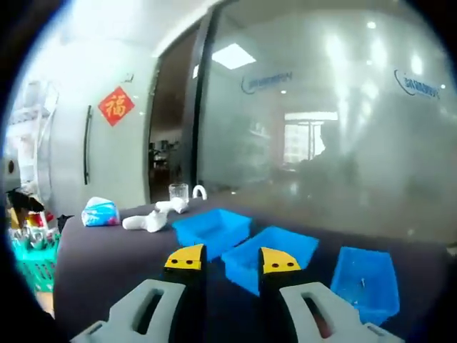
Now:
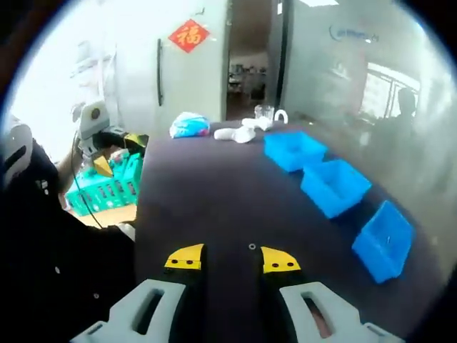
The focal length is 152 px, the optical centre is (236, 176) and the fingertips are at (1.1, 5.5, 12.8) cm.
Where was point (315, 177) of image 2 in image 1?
[239, 264]
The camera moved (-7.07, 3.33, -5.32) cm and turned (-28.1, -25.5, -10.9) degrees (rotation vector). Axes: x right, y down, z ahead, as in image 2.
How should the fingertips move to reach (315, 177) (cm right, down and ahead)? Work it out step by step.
Same point in image 1: (239, 264)
Lens distortion: too large to triangulate
Depth ≈ 27.2 cm
Right of the camera ≈ 15.7 cm
Down from the camera ≈ 0.2 cm
Offset = (right, down, depth) − fingertips = (15.7, 0.2, 27.2) − (1.1, 5.5, 12.8) = (14.6, -5.3, 14.4) cm
Is that point where the fingertips would close? no
